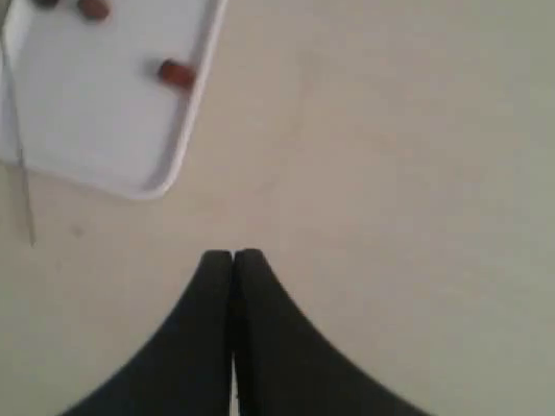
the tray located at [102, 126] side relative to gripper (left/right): left
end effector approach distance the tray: 11.8in
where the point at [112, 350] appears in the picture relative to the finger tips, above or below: below
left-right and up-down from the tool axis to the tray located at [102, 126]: left: 4.0in, down: 2.3in
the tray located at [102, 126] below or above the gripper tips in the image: above
